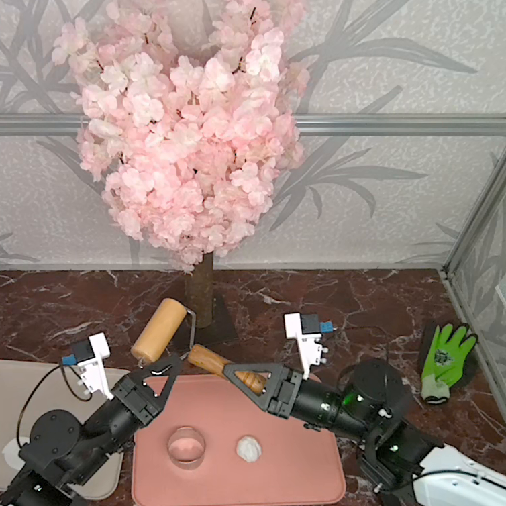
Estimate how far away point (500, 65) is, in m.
0.902
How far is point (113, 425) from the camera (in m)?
0.626
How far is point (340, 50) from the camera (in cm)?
88.3
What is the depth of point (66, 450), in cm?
53.9
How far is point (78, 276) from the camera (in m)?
1.230
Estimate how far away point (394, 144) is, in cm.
102.9
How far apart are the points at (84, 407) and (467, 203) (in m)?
0.986
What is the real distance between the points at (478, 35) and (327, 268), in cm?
55.9
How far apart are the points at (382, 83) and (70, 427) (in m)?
0.828
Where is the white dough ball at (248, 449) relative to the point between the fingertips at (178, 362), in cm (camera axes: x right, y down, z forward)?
12.0, 18.1, 21.1
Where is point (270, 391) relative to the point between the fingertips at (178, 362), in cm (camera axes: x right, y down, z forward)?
12.1, 3.3, -4.7
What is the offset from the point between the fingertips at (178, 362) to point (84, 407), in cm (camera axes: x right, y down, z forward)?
-12.2, 5.4, -4.3
